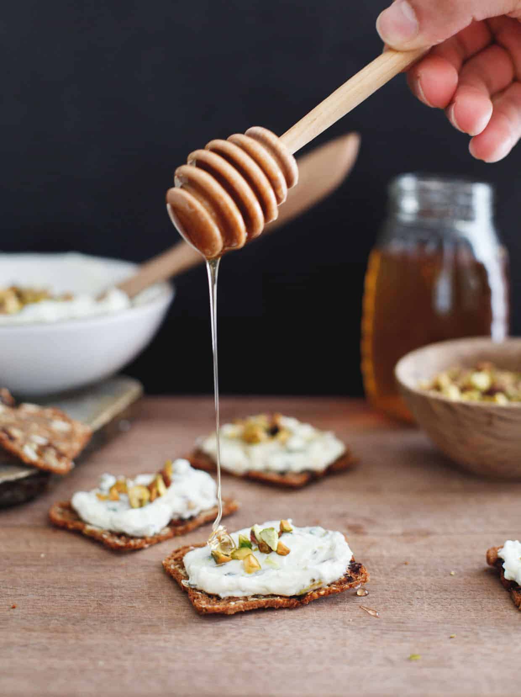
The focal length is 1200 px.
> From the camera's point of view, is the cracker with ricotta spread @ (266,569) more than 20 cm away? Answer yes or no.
yes
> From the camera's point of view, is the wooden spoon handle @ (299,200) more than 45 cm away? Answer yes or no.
yes
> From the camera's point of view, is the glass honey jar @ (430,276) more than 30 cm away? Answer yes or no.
yes
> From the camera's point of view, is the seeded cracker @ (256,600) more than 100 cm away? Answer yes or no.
no
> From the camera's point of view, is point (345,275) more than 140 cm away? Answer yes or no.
no
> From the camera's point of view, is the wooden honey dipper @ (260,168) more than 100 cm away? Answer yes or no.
no
